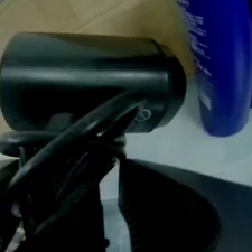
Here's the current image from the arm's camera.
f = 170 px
Would you say pixel (64, 16) is behind the hair dryer at (90, 77), depth-wise, from the camera's view? Reply YES or NO.

YES.

Checking: how far is pixel (120, 112) from the hair dryer at (90, 77)? No need to be exact.

Around 27 mm.

Could you tell me how far apart pixel (160, 72) and pixel (40, 19) really are? No need to be exact.

Around 149 mm.

Say whether pixel (120, 112) is located less than 180 mm from the camera that shot this. Reply YES or NO.

YES.

which of pixel (160, 72) and pixel (40, 19) does the camera see from farther away

Pixel (40, 19).

I need the actual distance from pixel (13, 52) to pixel (64, 16), not the on-screen one. No need to be exact.

Around 104 mm.

